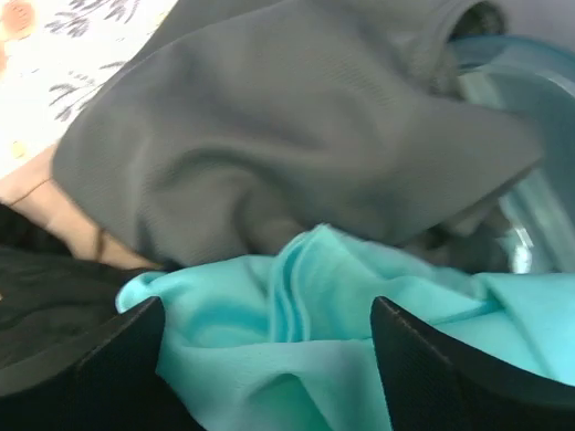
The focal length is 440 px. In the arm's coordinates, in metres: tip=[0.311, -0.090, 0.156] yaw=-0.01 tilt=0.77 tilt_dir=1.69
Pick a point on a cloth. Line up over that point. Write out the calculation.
Cloth: pixel (268, 358)
Where the gripper would land: (266, 306)
Gap right in the picture: about 0.005 m
Gap up in the picture: about -0.007 m
Picture right, in the arm's axes = (cos(yaw), sin(yaw)) = (cos(-0.01), sin(-0.01)) = (1.000, -0.010)
Picture up, in the arm's axes = (-sin(yaw), cos(yaw)) = (0.010, 1.000)
Move = gap right * picture right + gap up * picture up = 0.005 * (1.000, -0.010) + (-0.007) * (0.010, 1.000) = (0.005, -0.007) m
Goal = tip + move = (0.311, -0.090) + (0.005, -0.007) = (0.316, -0.097) m
Distance to move = sqrt(0.005^2 + (-0.007)^2) = 0.009 m
Already lined up (within 0.02 m)? 0.009 < 0.02, so yes
